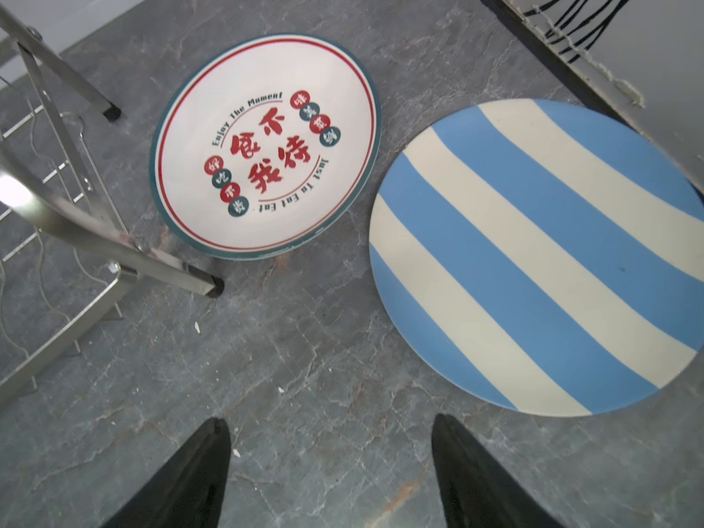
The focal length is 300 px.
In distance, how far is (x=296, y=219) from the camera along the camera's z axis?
224mm

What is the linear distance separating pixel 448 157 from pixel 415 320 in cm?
11.8

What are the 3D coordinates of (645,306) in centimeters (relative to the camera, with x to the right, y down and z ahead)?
(17.4, 2.4, 19.0)

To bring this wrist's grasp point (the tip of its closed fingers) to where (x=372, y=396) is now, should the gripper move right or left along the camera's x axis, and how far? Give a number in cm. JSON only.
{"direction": "right", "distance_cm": 2.1}

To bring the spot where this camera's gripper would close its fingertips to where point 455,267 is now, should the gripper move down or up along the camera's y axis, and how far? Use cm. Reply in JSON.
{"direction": "up", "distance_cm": 4.8}

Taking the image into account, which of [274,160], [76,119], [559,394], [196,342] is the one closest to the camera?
[559,394]

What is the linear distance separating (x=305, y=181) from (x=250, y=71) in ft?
0.401

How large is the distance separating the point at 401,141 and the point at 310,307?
0.146 m

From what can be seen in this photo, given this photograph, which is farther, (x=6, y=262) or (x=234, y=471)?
(x=6, y=262)

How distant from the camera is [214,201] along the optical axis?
0.799 feet

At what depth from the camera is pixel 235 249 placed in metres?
0.213

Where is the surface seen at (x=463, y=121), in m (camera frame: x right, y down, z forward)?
(0.084, -0.102, 0.231)

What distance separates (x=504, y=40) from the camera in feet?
0.844

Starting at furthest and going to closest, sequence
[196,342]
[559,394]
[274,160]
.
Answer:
[274,160] > [196,342] > [559,394]

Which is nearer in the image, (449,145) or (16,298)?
(449,145)

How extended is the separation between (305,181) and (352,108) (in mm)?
68

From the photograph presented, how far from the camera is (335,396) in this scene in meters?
0.200

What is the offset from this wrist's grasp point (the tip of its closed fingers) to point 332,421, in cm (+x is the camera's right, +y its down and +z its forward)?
(-0.5, 4.8, 10.1)

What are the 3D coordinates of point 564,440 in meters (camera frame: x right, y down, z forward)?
(0.123, 0.096, 0.182)

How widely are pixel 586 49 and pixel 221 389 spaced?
1.321 ft

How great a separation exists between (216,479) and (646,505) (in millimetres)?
223

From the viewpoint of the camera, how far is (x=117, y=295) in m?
0.153

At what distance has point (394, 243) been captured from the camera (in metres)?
0.214

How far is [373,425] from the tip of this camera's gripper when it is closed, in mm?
111

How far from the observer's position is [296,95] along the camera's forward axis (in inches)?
10.28

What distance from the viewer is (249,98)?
10.53 inches
